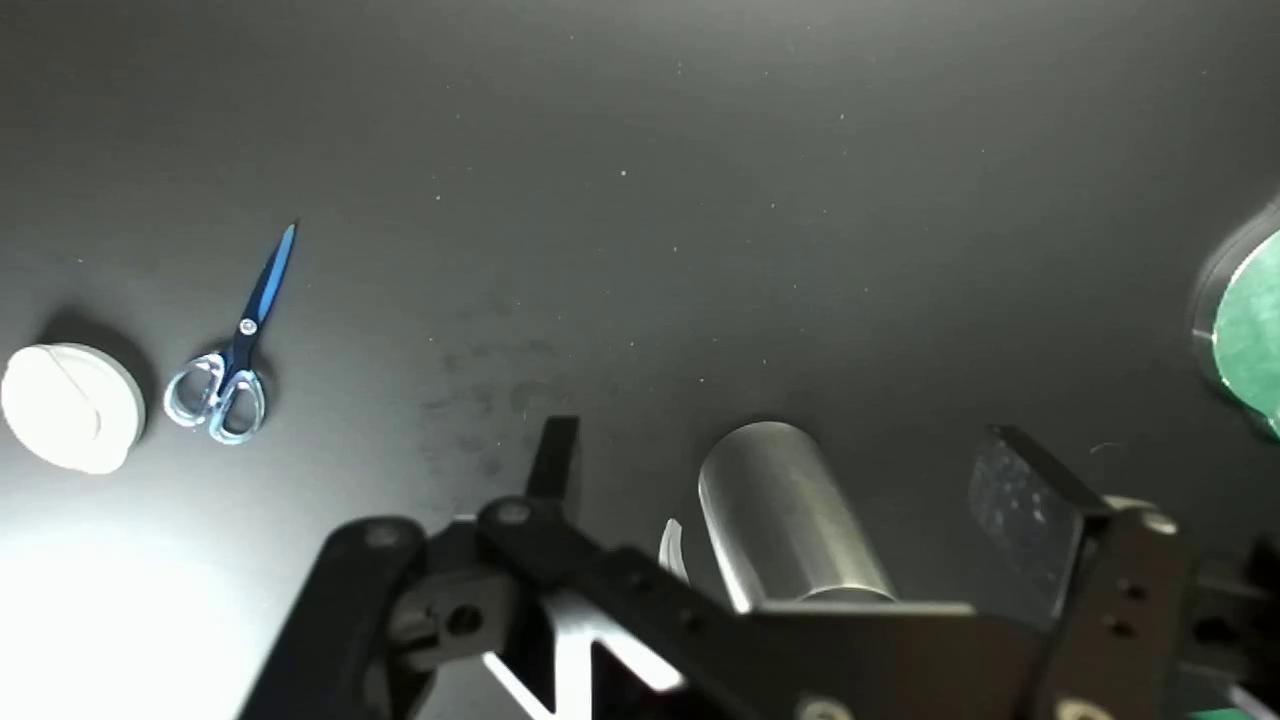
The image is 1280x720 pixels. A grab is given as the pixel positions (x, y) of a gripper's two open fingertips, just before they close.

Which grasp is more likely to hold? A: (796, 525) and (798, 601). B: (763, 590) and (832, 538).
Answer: A

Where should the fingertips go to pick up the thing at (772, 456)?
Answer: [[867, 603], [903, 535]]

